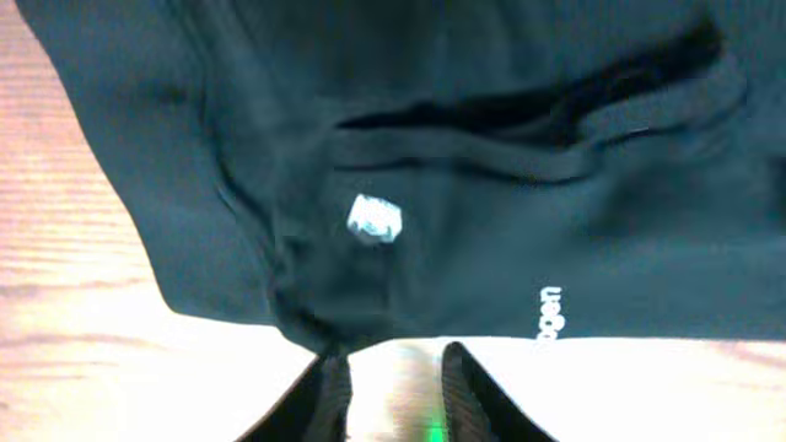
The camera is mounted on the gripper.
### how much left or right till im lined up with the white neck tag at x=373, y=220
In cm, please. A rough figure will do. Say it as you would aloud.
Left by one centimetre.

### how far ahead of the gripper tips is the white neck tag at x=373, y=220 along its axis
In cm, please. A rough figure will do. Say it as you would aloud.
Ten centimetres.

